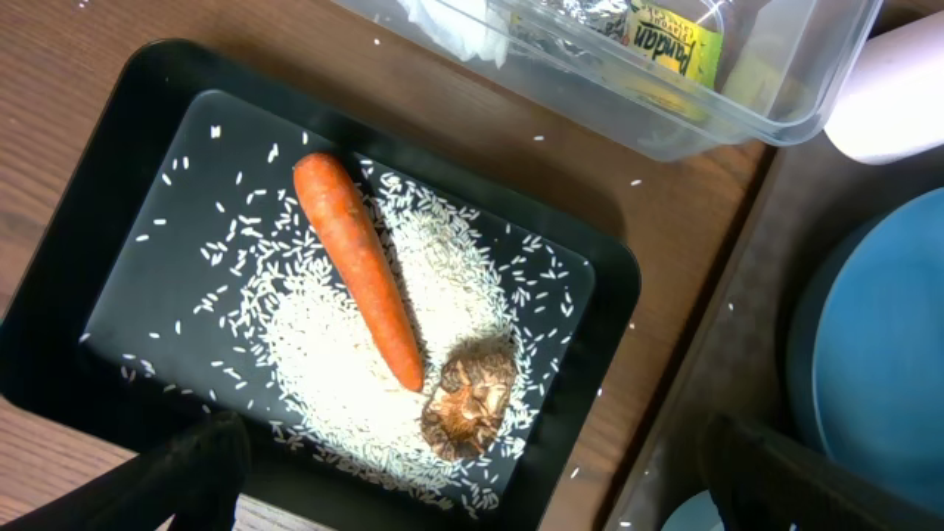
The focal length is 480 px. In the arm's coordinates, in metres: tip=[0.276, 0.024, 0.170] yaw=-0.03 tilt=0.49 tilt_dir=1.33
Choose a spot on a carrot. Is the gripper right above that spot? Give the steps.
Carrot: at (326, 191)
Spot straight below the gripper: (438, 332)
Offset right in the image ≈ -0.058 m
Offset up in the image ≈ 0.073 m
Image right, in the arm's axes = (cos(yaw), sin(yaw)) = (cos(-0.03), sin(-0.03)) = (1.000, -0.030)
Image up, in the arm's axes = (-sin(yaw), cos(yaw)) = (0.030, 1.000)
Move = offset right × image right + offset up × image up = -0.058 × (1.000, -0.030) + 0.073 × (0.030, 1.000) = (-0.056, 0.075) m
Target = tip + move = (0.276, 0.024) + (-0.056, 0.075) = (0.220, 0.099) m
Length of the move = √((-0.056)² + 0.075²) = 0.094 m
Lined up (within 0.02 m)? 0.094 ≥ 0.02, so no
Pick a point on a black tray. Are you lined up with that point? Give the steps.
Black tray: at (185, 90)
Spot straight below the gripper: (438, 332)
Offset right in the image ≈ -0.138 m
Offset up in the image ≈ 0.129 m
Image right, in the arm's axes = (cos(yaw), sin(yaw)) = (cos(-0.03), sin(-0.03)) = (1.000, -0.030)
Image up, in the arm's axes = (-sin(yaw), cos(yaw)) = (0.030, 1.000)
Move = offset right × image right + offset up × image up = -0.138 × (1.000, -0.030) + 0.129 × (0.030, 1.000) = (-0.134, 0.133) m
Target = tip + move = (0.276, 0.024) + (-0.134, 0.133) = (0.142, 0.157) m
Length of the move = √((-0.134)² + 0.133²) = 0.189 m
Lined up (within 0.02 m)? 0.189 ≥ 0.02, so no
